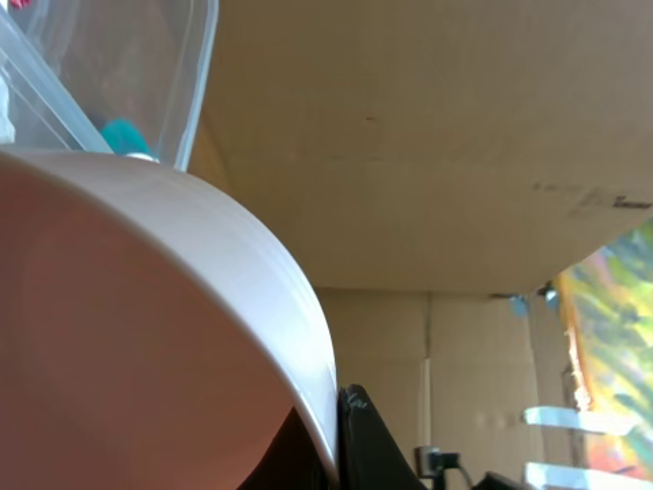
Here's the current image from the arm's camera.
What is the true 3D distance from the bowl at <104, 313> to pixel <514, 66>?
Answer: The distance is about 20.8 inches.
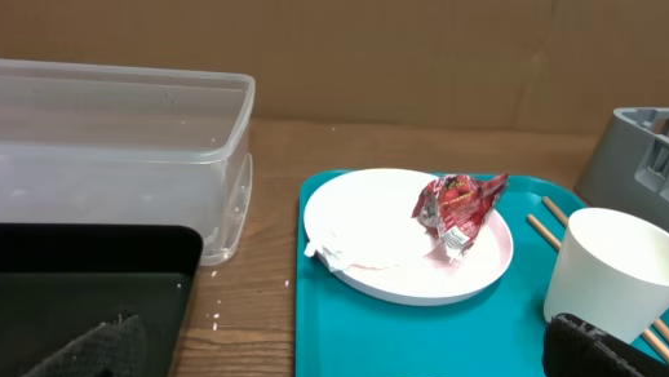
What is the true 3D distance from pixel <611, 165> to the white napkin at <358, 239>?
Answer: The distance is about 11.6 inches.
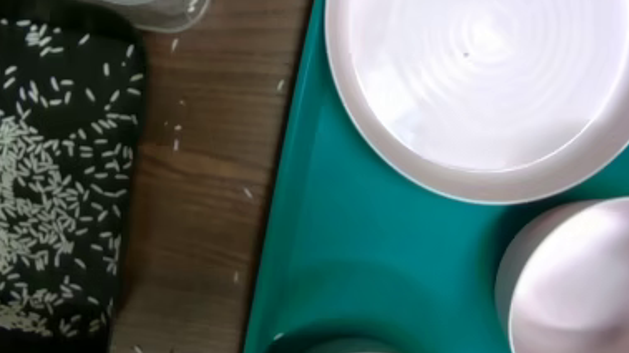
What is the true 3D distance from pixel <341, 43> to pixel <314, 251>?
Answer: The distance is about 4.5 inches.
